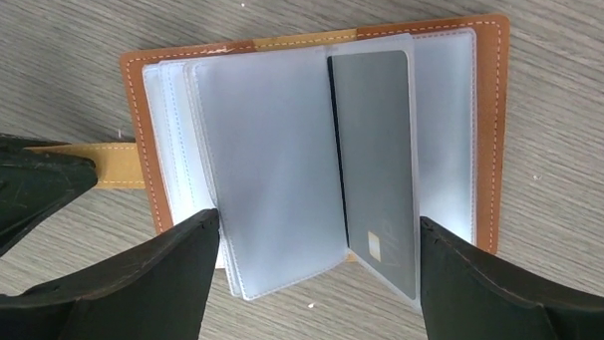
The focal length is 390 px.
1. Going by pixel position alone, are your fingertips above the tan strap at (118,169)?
no
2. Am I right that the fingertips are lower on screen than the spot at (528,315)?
no
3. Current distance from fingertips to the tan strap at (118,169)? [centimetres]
around 9.5 cm
